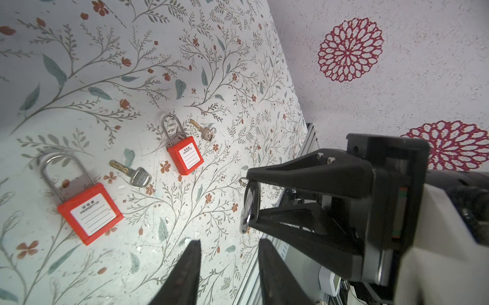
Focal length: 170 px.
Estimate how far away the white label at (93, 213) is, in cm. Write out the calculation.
Physical size: about 3.0 cm
Opposite edges: (85, 202), (102, 226)
Size in the image = sqrt((102 - 85)^2 + (226 - 202)^2) = 29 px
Distance from the camera = focal length * physical size / size in the image = 170 * 3.0 / 29 = 17.6 cm
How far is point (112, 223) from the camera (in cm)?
18.5
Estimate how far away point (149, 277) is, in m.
0.226
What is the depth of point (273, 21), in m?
0.544
